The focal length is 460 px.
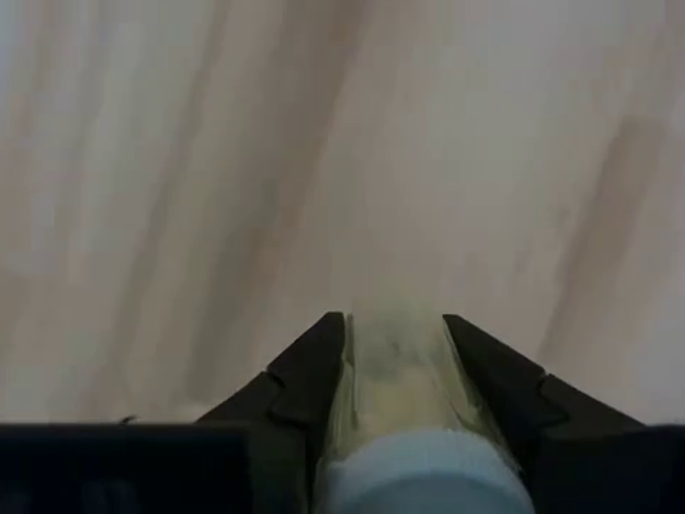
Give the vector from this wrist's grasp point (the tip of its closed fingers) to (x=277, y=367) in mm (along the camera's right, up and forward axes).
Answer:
(-24, 1, -32)

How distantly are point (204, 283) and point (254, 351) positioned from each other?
0.03 meters

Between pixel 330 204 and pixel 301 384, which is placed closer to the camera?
pixel 301 384

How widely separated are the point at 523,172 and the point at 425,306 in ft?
0.21

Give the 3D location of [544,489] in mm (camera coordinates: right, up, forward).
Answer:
(26, -30, 58)

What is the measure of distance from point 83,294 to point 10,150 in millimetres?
57

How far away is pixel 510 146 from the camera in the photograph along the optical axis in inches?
6.97

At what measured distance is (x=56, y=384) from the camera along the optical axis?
17.7cm

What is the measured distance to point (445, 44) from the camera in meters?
0.17

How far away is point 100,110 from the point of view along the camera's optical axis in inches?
6.56

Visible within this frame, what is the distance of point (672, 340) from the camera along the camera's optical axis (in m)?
0.19

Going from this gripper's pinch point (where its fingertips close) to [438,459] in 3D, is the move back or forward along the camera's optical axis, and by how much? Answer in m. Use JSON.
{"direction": "back", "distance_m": 0.050}

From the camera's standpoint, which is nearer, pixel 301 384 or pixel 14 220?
pixel 301 384

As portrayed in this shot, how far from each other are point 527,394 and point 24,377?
0.18m

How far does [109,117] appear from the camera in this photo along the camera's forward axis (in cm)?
16.7

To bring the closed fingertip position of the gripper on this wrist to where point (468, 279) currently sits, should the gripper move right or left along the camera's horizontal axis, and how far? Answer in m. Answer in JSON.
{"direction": "right", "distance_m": 0.037}

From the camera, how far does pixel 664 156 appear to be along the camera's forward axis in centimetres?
18.1

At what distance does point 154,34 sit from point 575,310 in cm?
19.3

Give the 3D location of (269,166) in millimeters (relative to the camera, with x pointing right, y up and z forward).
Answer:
(-27, 34, 173)

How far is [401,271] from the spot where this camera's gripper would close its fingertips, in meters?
0.07

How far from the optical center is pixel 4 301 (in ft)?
0.56

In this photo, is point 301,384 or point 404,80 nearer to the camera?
point 301,384

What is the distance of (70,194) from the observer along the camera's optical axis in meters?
0.17

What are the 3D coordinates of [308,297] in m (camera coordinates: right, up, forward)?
(-0.013, -0.016, 0.179)
